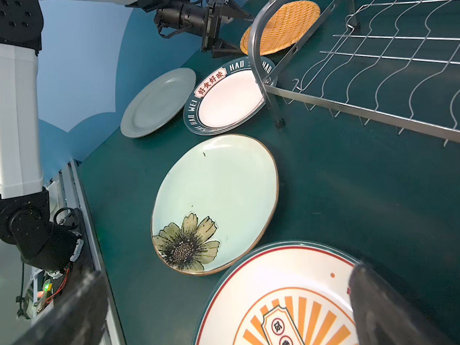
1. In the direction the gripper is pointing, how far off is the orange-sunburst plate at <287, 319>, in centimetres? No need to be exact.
~8 cm.
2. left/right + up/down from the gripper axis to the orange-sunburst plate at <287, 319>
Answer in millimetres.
Right 61 mm, then down 152 mm.
